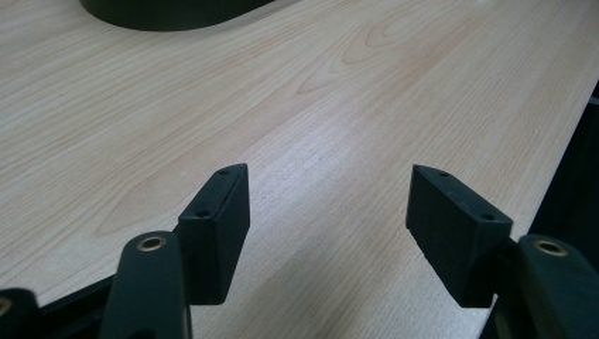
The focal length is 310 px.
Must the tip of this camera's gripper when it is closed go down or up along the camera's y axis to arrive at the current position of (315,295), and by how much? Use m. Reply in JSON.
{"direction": "down", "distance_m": 0.042}

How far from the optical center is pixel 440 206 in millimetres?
82

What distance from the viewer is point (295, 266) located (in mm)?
126

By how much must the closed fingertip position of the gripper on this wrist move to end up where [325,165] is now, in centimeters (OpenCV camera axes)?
(0.4, -0.9, 4.4)

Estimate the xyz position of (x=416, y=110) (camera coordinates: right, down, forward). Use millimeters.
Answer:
(71, -36, 188)

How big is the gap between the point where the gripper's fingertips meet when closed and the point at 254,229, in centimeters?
4.0

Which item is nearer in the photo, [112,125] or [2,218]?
[2,218]

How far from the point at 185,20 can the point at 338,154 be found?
0.152 meters

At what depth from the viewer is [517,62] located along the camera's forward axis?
0.741 feet

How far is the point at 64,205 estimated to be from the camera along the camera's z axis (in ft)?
0.443

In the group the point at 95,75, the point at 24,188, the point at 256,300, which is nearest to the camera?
the point at 256,300

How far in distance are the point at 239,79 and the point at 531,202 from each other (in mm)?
176

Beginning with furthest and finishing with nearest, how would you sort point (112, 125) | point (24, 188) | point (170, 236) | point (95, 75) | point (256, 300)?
1. point (95, 75)
2. point (112, 125)
3. point (24, 188)
4. point (256, 300)
5. point (170, 236)

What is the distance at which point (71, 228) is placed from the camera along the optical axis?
0.129 m

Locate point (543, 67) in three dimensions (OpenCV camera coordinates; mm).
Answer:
(180, -76, 225)

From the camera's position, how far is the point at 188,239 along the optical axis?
69 mm

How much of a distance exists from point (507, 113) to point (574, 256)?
0.161 metres

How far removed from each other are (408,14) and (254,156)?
19.6cm

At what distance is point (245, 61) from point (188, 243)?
163 millimetres

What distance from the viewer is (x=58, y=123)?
0.163 meters

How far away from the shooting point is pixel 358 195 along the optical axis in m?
0.149

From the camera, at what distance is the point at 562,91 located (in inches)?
8.23

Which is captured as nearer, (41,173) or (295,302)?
(295,302)

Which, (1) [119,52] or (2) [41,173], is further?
(1) [119,52]

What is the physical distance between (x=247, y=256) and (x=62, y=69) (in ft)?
0.557

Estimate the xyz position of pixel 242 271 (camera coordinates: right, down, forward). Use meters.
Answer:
(-0.023, 0.041, 0.123)

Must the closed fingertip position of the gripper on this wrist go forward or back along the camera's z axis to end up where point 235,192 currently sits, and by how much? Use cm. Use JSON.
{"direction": "back", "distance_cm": 2.9}
